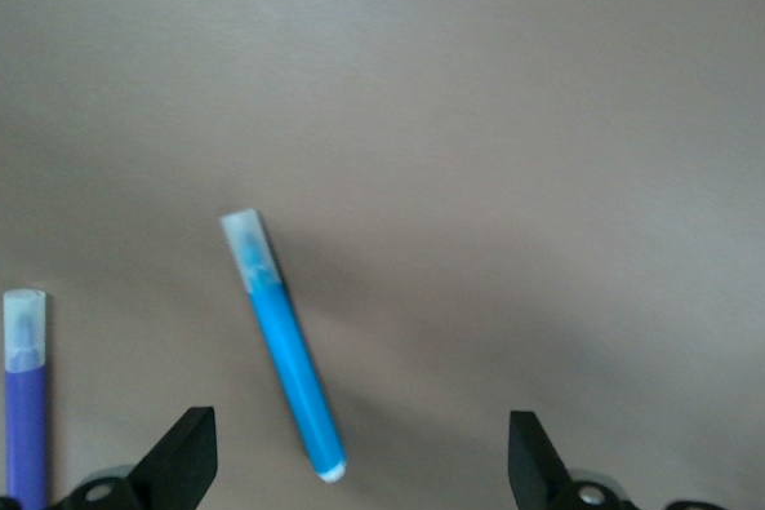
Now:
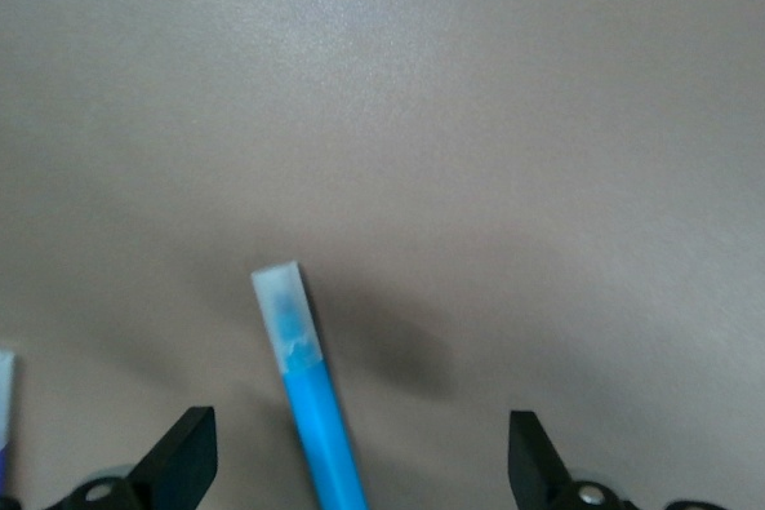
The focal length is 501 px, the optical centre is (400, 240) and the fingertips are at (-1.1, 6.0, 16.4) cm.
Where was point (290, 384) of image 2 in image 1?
[255, 301]
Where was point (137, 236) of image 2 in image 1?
[133, 195]
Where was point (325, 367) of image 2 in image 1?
[284, 290]
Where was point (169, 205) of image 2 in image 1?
[157, 170]
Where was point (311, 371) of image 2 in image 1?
[271, 290]
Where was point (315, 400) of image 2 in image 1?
[275, 313]
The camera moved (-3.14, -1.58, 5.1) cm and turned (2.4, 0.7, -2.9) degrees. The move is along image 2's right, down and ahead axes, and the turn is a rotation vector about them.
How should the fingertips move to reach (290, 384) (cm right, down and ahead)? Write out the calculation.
In image 1: (255, 301)
Lens distortion: small
Corrected for the turn = (255, 301) rotated by (-2.4, -0.7, 2.9) degrees = (244, 315)
Parallax in y = 315 - 384 = -69 px
Pixels from centre = 315 - 240 = 75 px
Depth = (focal length × move down - pixels from centre × move ahead) / parallax = (501 × (-1.58) - 75 × 5.1) / (-69) = (-791.58 - 382.5) / (-69) = -1174.08 / (-69) = 17.0 cm
Right of the camera = (x - centre x) × depth / focal length = (290 - 400) × 17.0 / 501 = -3.7 cm
Down from the camera = (y - centre y) × depth / focal length = (384 - 240) × 17.0 / 501 = 4.9 cm
Offset = (right, down, depth) - fingertips = (-3.7, 4.9, 17.0) - (-1.1, 6.0, 16.4) = (-2.6, -1.1, 0.6) cm
Between the fingers? maybe
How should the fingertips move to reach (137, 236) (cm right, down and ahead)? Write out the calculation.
In image 1: (133, 195)
Lens distortion: small
Corrected for the turn = (133, 195) rotated by (-2.4, -0.7, 2.9) degrees = (128, 202)
Parallax in y = 202 - 236 = -34 px
Pixels from centre = 202 - 240 = -38 px
Depth = (focal length × move down - pixels from centre × move ahead) / parallax = (501 × (-1.58) - (-38) × 5.1) / (-34) = (-791.58 - (-193.8)) / (-34) = -597.78 / (-34) = 17.6 cm
Right of the camera = (x - centre x) × depth / focal length = (137 - 400) × 17.6 / 501 = -9.2 cm
Down from the camera = (y - centre y) × depth / focal length = (236 - 240) × 17.6 / 501 = -0.1 cm
Offset = (right, down, depth) - fingertips = (-9.2, -0.1, 17.6) - (-1.1, 6.0, 16.4) = (-8.1, -6.1, 1.2) cm
Between the fingers? no
